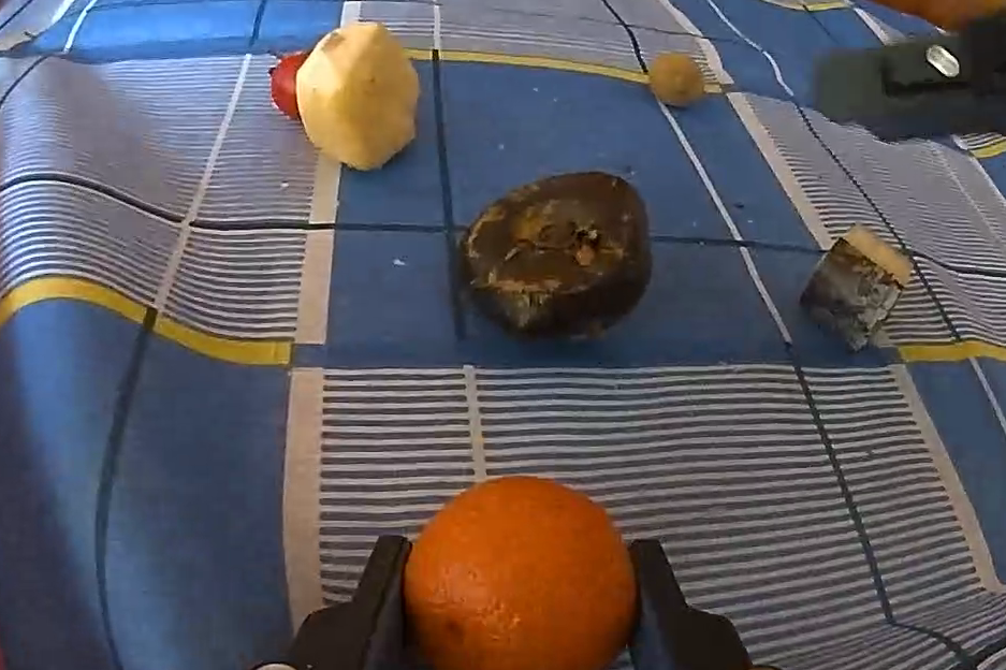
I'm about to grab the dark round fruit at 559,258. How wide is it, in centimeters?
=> Around 5 cm across.
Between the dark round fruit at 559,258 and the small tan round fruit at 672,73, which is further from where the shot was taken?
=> The small tan round fruit lies farther out.
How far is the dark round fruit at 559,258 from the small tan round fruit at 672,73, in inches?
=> About 6 in apart.
